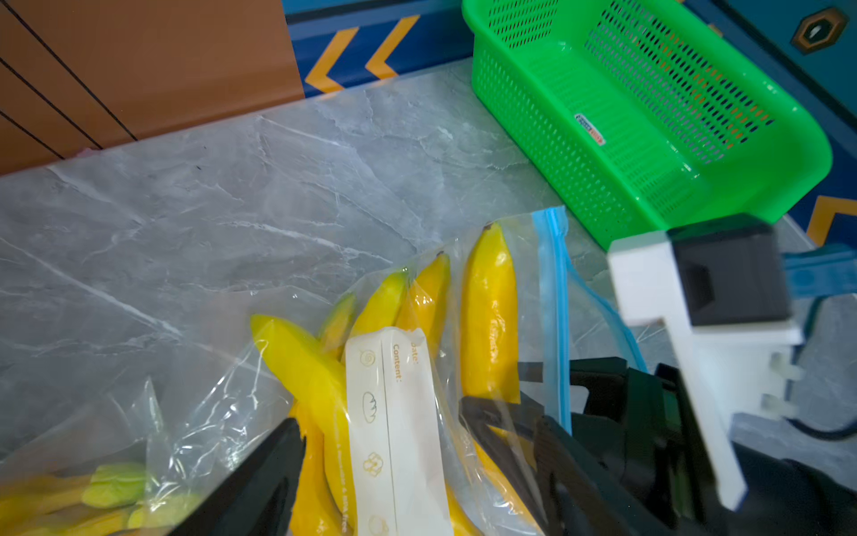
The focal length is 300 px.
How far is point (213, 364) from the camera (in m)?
0.26
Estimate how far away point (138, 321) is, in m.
0.27
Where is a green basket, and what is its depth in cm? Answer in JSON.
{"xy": [665, 136], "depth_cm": 42.4}
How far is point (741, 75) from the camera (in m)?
0.35
